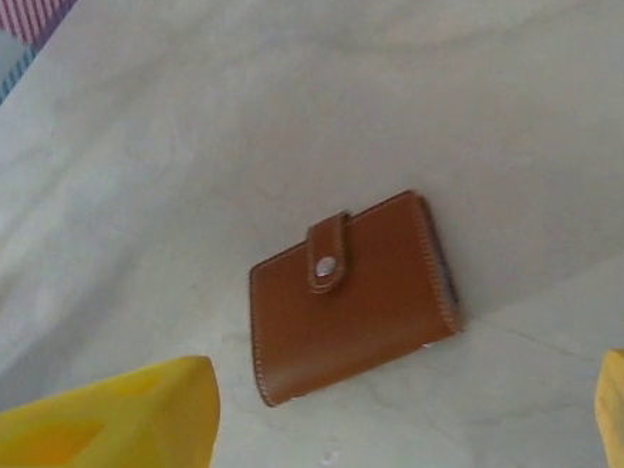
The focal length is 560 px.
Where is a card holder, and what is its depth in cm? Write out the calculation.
Pixel: (351, 296)
Edge pixels: (252, 330), (444, 256)
Apparent size = sqrt((444 - 252)**2 + (330 - 256)**2) = 206 px
Actual size ~ 10.6 cm
Distance = focal length * actual size / apparent size = 560 * 10.6 / 206 = 28.8 cm
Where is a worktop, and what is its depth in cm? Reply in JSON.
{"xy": [546, 44], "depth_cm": 29.2}
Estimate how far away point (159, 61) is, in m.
0.452
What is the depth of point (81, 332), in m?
0.370
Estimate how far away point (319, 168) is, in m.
0.330
